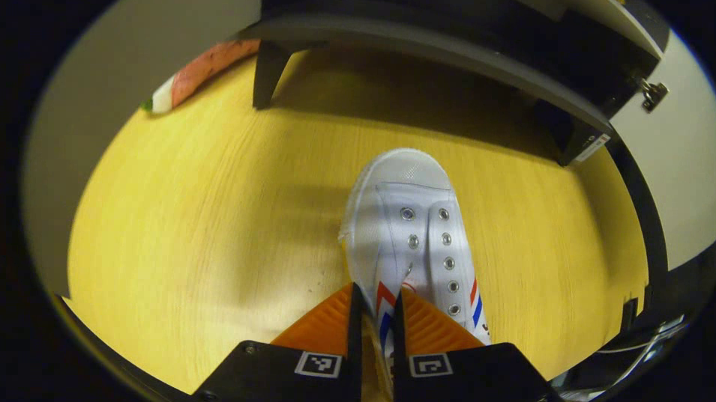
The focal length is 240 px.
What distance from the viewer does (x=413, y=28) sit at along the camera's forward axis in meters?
0.173

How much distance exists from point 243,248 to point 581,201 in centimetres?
46.4

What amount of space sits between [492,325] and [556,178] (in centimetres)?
27.4

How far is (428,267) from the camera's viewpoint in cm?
14.5

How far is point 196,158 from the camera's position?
0.659 ft

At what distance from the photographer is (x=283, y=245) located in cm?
17.9

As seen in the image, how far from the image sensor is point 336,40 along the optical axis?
15.2cm

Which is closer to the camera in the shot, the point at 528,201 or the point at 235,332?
the point at 235,332

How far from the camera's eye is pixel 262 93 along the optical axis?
0.732 feet

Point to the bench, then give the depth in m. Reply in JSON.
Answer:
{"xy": [212, 220], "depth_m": 0.177}

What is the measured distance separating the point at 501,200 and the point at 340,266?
0.193 m

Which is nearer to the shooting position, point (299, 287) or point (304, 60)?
point (299, 287)

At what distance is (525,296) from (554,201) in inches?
6.51

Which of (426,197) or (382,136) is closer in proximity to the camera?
(426,197)

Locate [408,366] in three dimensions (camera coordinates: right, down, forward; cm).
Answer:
(1.6, 6.8, 6.5)

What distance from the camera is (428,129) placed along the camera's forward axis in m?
0.267

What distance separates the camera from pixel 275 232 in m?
0.183

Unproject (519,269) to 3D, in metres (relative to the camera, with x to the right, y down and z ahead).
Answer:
(0.163, 0.082, 0.196)

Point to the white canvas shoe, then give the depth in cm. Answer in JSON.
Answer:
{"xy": [413, 242], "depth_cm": 14.9}
